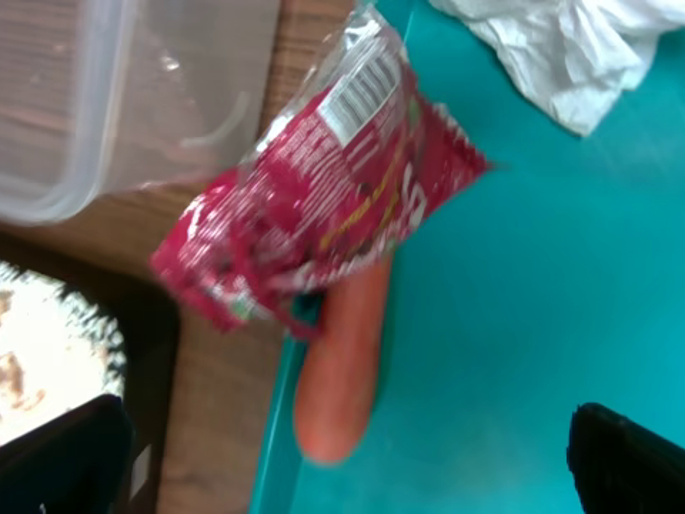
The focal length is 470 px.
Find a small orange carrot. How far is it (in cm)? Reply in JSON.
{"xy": [338, 373], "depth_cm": 17.6}
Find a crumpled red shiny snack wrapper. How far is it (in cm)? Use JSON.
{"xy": [320, 200], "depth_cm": 13.8}
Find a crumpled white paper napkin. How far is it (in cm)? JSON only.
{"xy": [578, 57], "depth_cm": 13.1}
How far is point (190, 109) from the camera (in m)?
0.204
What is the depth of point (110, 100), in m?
0.103
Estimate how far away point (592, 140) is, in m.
0.158
